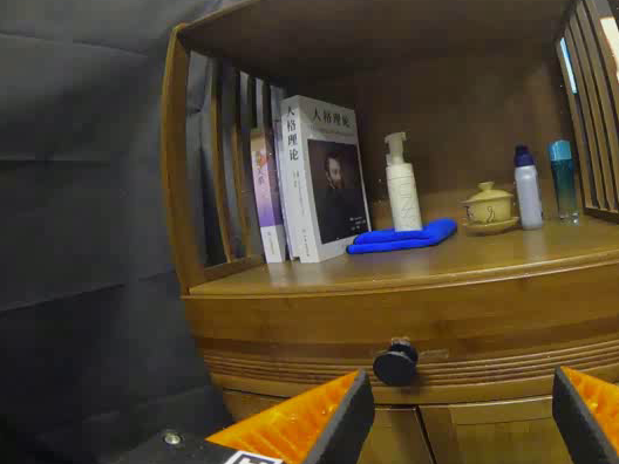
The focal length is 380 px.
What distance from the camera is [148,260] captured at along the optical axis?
0.983 meters

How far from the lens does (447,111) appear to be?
62.6 cm

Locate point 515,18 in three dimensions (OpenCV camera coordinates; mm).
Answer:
(269, -368, 422)

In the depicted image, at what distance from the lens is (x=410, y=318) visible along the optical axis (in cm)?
32.8

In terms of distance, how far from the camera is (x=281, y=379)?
0.399 meters

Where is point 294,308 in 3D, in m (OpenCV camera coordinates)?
(-0.018, 0.087, 0.381)

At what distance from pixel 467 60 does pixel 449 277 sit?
51.9 cm

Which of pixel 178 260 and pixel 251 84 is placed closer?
pixel 178 260

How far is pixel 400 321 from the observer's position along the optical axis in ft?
1.091

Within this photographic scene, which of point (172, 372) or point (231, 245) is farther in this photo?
point (172, 372)

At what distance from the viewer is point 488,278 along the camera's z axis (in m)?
0.299

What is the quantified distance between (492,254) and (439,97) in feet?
1.353

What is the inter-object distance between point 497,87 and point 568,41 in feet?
0.568

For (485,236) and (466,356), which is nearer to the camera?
(466,356)

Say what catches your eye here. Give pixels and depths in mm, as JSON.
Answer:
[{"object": "wooden cabinet", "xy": [448, 315], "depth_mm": 312}, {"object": "blue cloth", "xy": [405, 237], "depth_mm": 529}, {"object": "white pump bottle", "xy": [402, 184], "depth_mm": 572}, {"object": "dark round knob", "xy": [395, 362], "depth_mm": 302}, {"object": "countertop stand books", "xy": [313, 175], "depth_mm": 548}, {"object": "small lidded pot", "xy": [490, 207], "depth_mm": 495}]

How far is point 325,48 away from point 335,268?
0.393 m

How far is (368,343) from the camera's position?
349mm

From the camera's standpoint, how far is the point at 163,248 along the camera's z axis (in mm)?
1026
